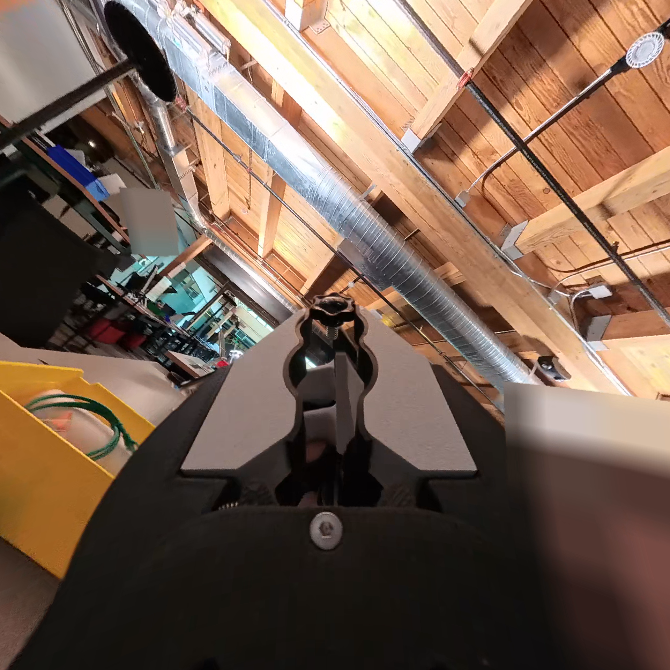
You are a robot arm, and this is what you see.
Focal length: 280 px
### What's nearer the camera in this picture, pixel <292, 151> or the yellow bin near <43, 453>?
That would be the yellow bin near <43, 453>.

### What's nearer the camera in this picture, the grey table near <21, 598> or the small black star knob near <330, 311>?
That would be the small black star knob.

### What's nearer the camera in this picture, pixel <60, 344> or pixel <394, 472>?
That would be pixel <394, 472>.

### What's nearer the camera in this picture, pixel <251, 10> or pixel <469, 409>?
That would be pixel <469, 409>.

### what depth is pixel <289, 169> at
259.6 centimeters, roughly.

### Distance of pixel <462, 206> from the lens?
Estimated at 240.8 centimeters.

